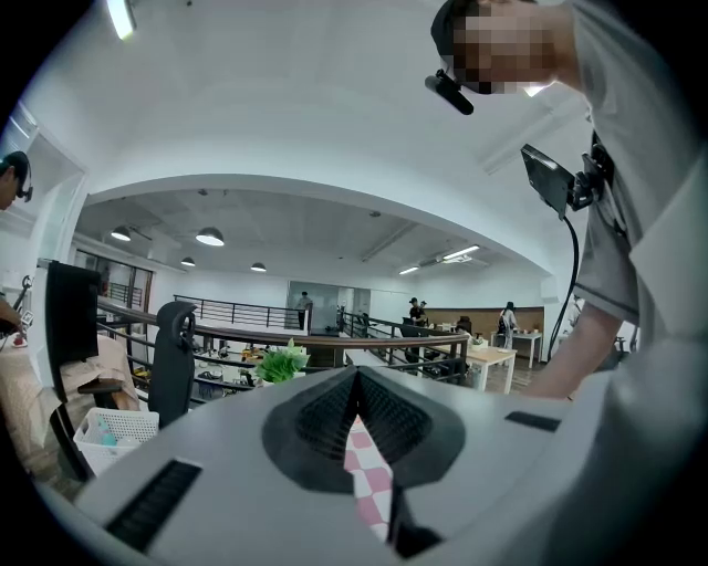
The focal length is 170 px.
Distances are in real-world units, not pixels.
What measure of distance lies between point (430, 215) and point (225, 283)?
23.305 ft

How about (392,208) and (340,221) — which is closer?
(392,208)

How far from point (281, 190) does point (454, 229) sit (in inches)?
69.98

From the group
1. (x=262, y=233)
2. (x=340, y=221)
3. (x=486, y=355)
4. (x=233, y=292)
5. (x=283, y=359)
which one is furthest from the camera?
(x=233, y=292)

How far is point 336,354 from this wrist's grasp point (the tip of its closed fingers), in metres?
1.130

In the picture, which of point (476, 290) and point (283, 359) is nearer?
point (283, 359)

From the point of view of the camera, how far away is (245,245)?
5.609 meters

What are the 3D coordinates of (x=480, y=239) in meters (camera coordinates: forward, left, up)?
(1.746, -1.570, 0.554)

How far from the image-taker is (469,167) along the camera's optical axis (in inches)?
72.35

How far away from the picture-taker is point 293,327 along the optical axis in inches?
250.25

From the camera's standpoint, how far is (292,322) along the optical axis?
251.80 inches

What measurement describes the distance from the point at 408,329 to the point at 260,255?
573.0 cm

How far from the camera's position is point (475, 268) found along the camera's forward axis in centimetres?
477.8

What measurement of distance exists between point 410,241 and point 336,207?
2.582 metres

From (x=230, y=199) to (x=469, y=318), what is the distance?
24.461ft

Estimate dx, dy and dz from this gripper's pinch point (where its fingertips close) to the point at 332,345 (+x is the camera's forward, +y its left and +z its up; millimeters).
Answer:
(1023, 160, -383)

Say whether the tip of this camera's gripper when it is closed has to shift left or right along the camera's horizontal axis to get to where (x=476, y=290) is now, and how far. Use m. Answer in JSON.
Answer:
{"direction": "right", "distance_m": 3.889}

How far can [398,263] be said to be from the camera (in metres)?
6.821

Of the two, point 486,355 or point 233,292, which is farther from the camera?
point 233,292

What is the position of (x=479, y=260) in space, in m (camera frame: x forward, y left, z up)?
(4.299, -3.764, 0.708)

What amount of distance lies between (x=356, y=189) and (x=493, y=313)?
5.194 meters

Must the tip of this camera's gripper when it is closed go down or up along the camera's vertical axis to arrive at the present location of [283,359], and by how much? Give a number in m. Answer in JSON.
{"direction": "down", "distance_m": 0.273}

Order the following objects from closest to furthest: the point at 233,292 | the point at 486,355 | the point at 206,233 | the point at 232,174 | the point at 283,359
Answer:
1. the point at 283,359
2. the point at 232,174
3. the point at 486,355
4. the point at 206,233
5. the point at 233,292

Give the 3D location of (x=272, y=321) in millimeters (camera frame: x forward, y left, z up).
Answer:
(6165, 3222, -1484)

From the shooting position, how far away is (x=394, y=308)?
6.280 m

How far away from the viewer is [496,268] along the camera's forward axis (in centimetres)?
418.4

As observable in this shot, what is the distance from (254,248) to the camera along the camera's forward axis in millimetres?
5767
